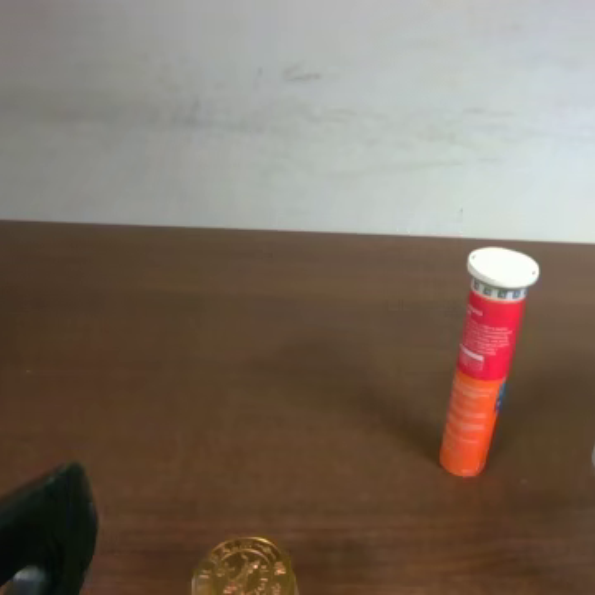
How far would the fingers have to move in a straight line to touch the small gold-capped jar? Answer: Roughly 194 mm
